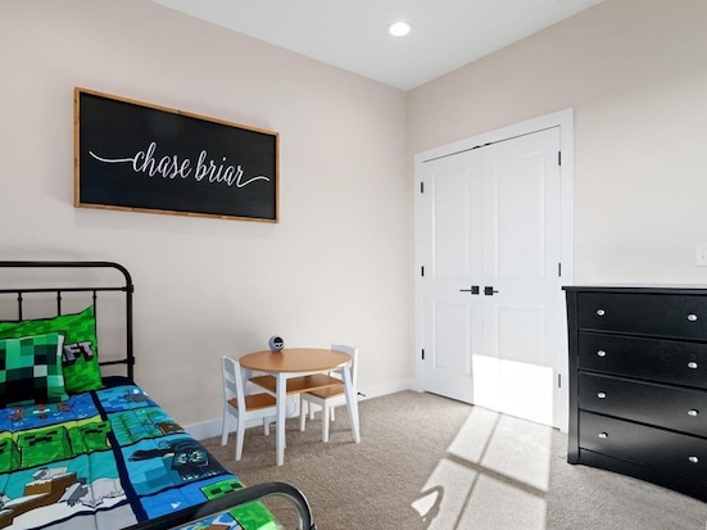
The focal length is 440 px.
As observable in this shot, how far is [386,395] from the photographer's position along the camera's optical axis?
12.9 ft

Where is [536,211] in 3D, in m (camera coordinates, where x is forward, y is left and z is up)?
(3.20, -1.31, 0.38)

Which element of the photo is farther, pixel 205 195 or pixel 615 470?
pixel 205 195

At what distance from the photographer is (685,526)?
1.87 metres

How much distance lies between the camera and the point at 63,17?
8.07ft

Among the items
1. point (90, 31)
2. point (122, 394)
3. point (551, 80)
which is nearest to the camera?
point (122, 394)

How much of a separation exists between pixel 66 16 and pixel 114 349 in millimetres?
1905

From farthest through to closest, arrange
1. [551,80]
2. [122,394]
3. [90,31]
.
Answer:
[551,80] → [90,31] → [122,394]

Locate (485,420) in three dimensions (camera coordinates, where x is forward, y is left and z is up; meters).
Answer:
(3.25, -0.97, -1.14)

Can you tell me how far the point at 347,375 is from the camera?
2722 millimetres

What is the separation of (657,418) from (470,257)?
175cm

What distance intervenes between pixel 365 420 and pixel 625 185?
2322mm

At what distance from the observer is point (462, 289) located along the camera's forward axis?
3.70 meters

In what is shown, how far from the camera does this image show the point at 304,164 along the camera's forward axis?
11.3 feet

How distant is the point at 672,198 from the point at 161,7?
129 inches

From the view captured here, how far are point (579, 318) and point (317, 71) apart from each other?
103 inches

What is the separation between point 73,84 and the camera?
2.49m

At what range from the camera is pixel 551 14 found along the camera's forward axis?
9.76ft

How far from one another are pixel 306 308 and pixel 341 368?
0.86 meters

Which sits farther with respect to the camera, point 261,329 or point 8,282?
point 261,329

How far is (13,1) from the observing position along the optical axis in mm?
2319

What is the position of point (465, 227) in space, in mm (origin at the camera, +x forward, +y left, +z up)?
(3677, -919, 306)
